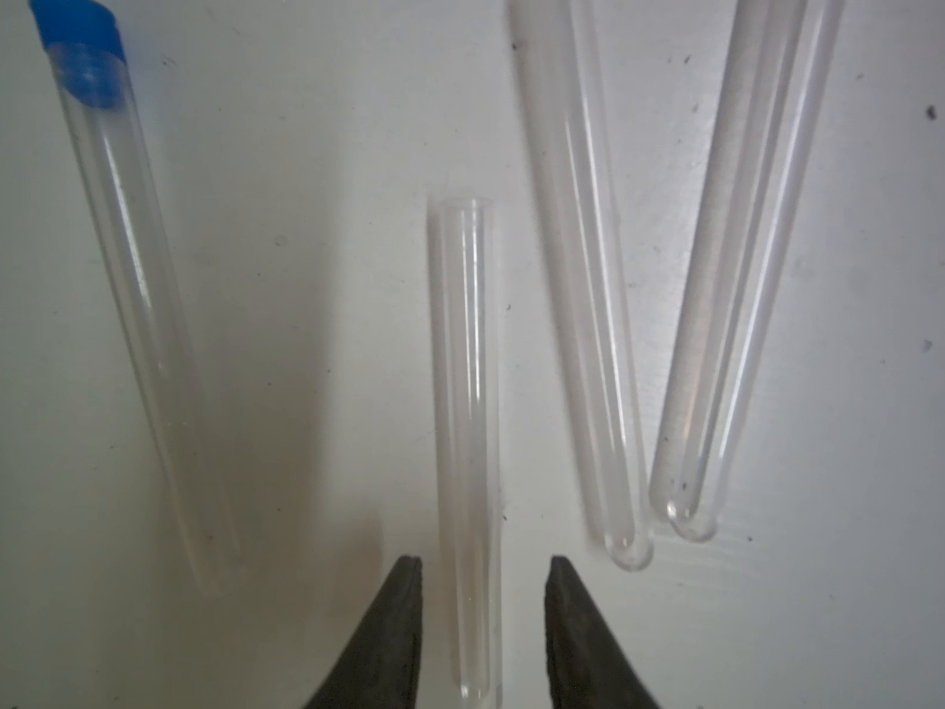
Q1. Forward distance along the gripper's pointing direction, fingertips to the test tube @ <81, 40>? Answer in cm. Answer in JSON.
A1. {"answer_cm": 6.1}

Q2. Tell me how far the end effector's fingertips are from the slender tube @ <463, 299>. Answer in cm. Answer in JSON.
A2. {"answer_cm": 6.8}

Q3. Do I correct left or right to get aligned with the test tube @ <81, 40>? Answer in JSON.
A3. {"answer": "left"}

